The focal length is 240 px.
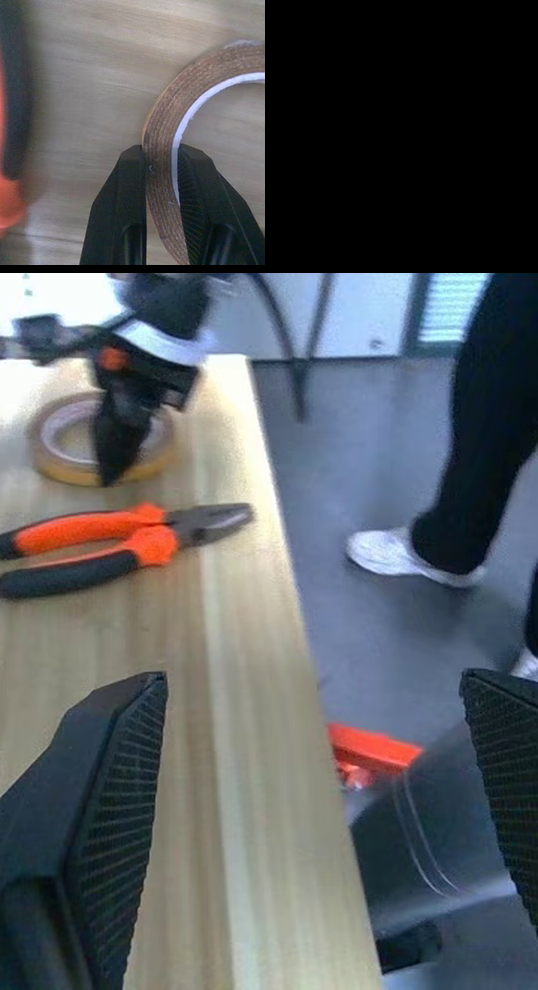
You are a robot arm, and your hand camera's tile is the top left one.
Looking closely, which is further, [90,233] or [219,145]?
[219,145]

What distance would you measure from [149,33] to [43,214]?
90mm

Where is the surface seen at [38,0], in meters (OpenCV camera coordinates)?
(-0.038, -0.053, 0.094)

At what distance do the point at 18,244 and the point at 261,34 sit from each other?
0.139m

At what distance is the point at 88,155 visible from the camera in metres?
0.101

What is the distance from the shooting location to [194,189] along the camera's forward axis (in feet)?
0.233

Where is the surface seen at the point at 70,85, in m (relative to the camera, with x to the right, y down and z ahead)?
(-0.026, -0.020, 0.098)

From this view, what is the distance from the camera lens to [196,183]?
7.1 centimetres

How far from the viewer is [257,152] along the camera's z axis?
0.107 meters

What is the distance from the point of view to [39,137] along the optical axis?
0.098m

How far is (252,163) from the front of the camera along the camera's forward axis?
10.7 centimetres

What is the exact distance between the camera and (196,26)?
0.325 ft

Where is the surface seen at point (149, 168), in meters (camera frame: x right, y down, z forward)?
(0.007, 0.014, 0.092)

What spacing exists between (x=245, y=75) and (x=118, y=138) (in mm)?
59

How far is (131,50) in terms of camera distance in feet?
0.324

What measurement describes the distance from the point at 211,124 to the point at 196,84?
0.020 metres

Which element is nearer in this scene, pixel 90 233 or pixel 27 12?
pixel 90 233

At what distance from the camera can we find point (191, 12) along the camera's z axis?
0.099 metres

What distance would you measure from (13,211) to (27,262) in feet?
0.094
